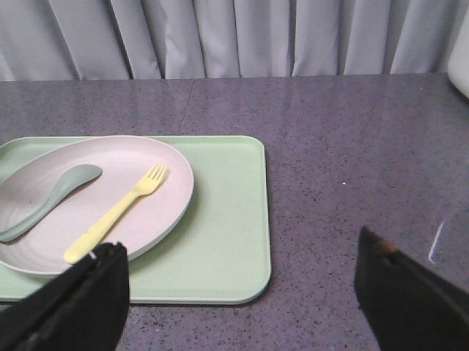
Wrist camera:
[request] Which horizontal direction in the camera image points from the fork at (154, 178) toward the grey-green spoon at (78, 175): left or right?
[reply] Left
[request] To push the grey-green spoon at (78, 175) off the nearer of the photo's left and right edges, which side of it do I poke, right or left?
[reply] Right
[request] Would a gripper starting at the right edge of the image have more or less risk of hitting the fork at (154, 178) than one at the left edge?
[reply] Less
